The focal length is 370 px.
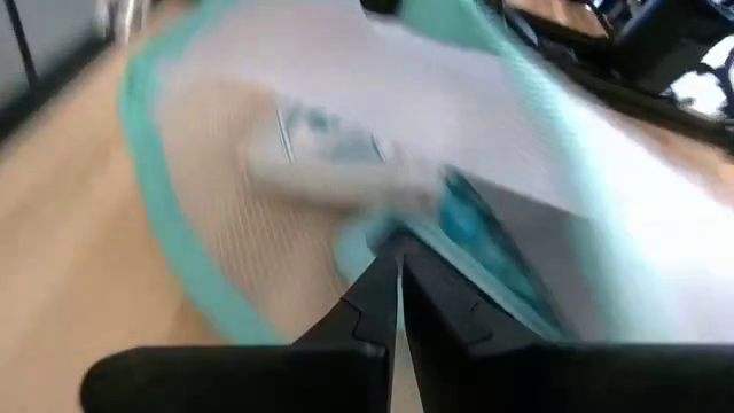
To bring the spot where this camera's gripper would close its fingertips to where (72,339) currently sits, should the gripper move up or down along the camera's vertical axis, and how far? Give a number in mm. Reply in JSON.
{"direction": "down", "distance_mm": 28}

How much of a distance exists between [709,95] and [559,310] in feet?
0.963

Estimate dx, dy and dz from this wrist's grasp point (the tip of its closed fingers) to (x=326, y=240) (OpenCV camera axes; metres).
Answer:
(-0.029, -0.004, 0.058)

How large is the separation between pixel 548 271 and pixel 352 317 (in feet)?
0.419

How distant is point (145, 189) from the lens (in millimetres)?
166

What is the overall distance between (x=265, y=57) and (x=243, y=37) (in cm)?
2.0

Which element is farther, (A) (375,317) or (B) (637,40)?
(B) (637,40)

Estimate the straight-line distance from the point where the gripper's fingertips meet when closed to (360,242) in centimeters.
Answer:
5.9

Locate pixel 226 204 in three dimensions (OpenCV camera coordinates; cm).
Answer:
(-6.3, -0.1, 16.5)

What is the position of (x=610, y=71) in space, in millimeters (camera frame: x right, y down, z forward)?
(201, -112, 305)

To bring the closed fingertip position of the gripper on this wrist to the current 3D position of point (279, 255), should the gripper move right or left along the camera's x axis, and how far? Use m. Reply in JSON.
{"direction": "left", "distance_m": 0.049}

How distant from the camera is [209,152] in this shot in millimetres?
174

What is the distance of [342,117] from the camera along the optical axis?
0.628ft

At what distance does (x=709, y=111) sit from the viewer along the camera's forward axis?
30.5cm

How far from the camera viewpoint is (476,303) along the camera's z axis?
0.240 ft

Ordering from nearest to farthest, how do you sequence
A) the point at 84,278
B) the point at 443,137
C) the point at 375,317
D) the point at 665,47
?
the point at 375,317 → the point at 84,278 → the point at 443,137 → the point at 665,47

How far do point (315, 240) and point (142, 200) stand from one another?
0.078 meters

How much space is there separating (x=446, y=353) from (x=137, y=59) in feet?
0.709

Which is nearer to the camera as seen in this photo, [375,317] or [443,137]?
[375,317]

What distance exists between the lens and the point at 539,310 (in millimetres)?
155

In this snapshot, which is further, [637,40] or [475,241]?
[637,40]

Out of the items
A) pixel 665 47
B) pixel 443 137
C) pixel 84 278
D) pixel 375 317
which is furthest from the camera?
pixel 665 47

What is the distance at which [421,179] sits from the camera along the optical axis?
0.176 m

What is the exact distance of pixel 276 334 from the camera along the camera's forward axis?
144 millimetres

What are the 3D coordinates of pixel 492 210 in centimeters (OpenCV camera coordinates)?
(5.9, 0.2, 17.5)

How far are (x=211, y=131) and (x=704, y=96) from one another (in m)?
0.386

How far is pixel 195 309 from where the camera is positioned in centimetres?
14.4
